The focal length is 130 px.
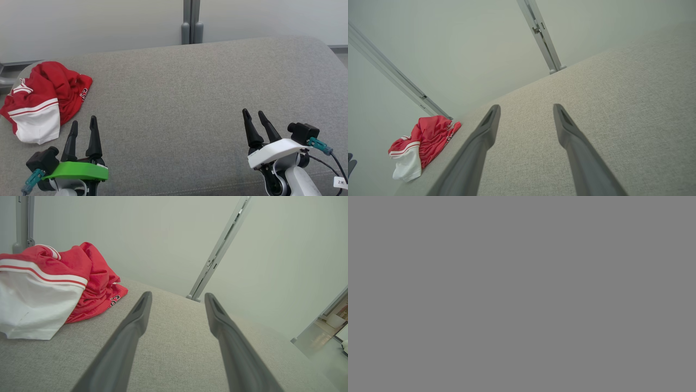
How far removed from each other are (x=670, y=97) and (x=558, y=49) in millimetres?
608

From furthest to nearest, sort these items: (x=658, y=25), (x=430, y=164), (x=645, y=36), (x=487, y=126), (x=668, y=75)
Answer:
(x=658, y=25), (x=430, y=164), (x=645, y=36), (x=668, y=75), (x=487, y=126)

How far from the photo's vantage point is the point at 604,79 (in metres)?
0.313

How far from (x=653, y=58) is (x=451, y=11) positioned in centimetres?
88.0

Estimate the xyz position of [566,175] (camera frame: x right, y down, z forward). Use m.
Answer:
(0.068, 0.120, 0.206)

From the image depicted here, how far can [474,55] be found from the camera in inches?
32.87

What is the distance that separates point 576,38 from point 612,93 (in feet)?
1.760

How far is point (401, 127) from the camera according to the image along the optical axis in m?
0.815

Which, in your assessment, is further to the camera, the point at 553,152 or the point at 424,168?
the point at 424,168

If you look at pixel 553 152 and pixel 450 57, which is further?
pixel 450 57

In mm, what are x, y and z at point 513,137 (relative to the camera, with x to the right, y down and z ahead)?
(-19, 94, 319)

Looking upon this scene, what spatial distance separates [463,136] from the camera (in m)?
0.456

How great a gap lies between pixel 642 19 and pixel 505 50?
696 millimetres

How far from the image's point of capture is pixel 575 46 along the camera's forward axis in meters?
0.725

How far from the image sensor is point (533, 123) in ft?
1.057

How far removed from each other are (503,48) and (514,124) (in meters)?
0.572

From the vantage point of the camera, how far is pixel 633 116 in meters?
0.216

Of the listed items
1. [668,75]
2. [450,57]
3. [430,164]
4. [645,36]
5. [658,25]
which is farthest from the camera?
[450,57]

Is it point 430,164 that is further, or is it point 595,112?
point 430,164

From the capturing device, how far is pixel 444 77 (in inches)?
37.77

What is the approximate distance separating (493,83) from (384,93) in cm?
67.3

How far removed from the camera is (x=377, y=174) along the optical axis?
25.07 inches

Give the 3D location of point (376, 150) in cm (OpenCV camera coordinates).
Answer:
(-77.7, 27.8, 66.6)
